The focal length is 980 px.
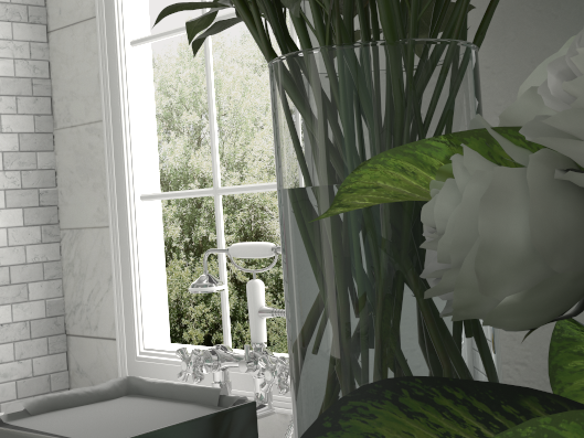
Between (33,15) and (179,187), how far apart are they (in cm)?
781

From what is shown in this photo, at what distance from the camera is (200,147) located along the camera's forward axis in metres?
11.0

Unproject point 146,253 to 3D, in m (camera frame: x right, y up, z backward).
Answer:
(-0.49, -0.11, -3.29)

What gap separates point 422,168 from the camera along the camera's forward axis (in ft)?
1.36

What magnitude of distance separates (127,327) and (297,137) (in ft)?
9.31

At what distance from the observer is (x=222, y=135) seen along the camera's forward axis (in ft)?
35.2

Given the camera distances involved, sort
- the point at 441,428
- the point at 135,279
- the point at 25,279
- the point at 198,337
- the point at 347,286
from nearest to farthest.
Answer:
the point at 441,428 < the point at 347,286 < the point at 135,279 < the point at 25,279 < the point at 198,337

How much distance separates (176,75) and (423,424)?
36.4 feet

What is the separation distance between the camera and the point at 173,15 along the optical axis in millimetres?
11229

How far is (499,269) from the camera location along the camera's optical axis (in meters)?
0.36

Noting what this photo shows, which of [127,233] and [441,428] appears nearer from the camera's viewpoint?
[441,428]

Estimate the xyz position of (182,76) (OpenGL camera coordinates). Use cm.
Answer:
(-126, 164, -1118)

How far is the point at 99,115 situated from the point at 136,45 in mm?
289

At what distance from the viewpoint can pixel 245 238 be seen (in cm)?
1056

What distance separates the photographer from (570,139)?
1.11ft

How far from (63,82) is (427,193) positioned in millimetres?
3251

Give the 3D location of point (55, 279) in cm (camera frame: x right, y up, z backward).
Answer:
(-86, -22, -359)

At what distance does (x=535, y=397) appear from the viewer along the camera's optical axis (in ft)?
1.32

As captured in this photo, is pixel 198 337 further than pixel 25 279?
Yes

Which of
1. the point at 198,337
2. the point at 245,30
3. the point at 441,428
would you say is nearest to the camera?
the point at 441,428

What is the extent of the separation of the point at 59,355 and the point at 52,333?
0.09m

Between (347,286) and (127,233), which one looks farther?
(127,233)

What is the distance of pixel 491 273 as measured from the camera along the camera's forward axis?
36cm
